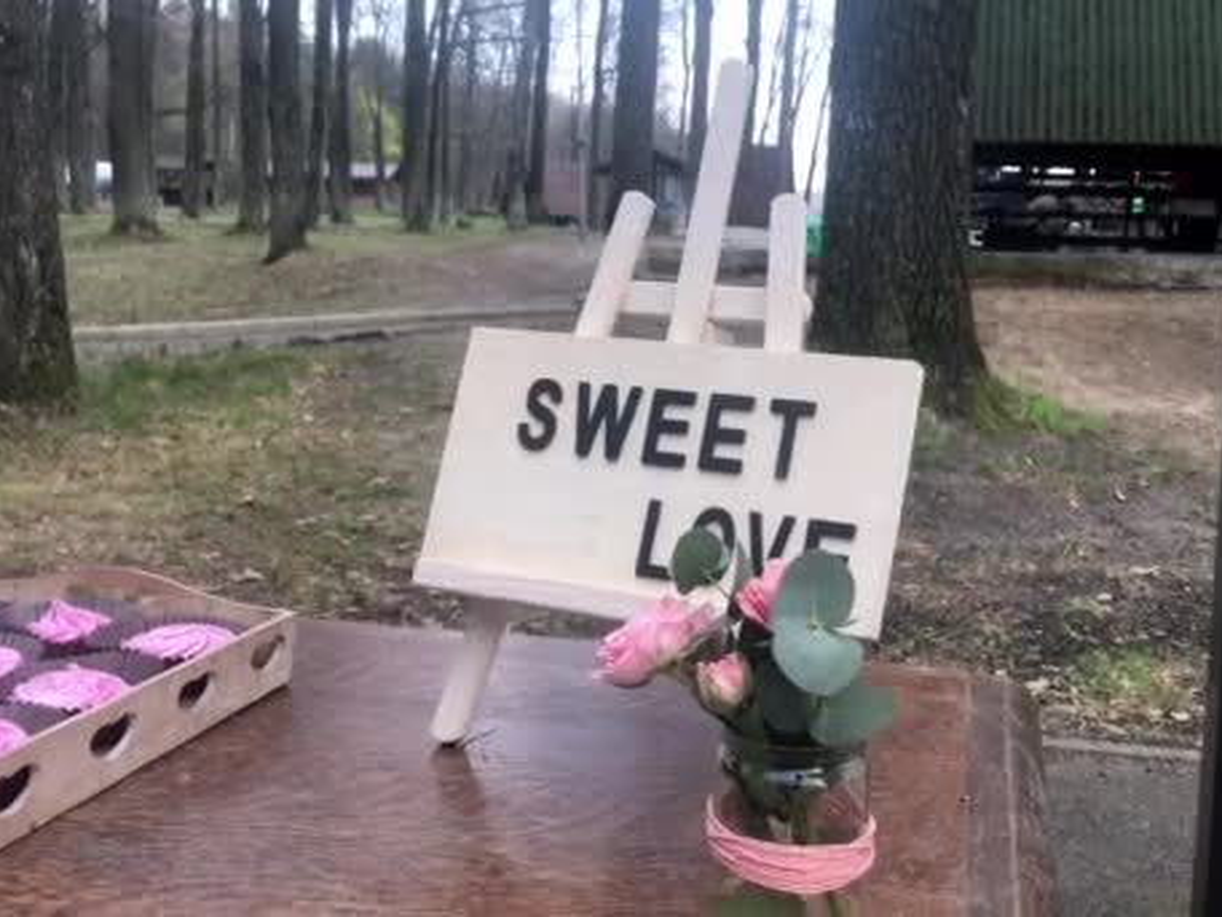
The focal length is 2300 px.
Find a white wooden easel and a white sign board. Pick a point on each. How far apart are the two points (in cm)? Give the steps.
White wooden easel: at (684, 325), depth ≈ 123.6 cm
White sign board: at (663, 465), depth ≈ 120.8 cm
Gap in the image plane ≈ 7.5 cm
Depth gap = 123.6 - 120.8 = 2.8 cm
Straight-line distance = sqrt(gap in the image plane^2 + depth gap^2) = sqrt(7.5^2 + 2.8^2) = 8.0 cm
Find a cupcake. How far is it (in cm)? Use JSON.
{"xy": [81, 679], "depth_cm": 121.0}
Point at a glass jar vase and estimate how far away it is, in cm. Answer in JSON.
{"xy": [791, 816], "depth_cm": 97.8}
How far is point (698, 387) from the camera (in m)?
1.212
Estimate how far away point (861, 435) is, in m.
1.168
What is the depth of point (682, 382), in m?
1.217
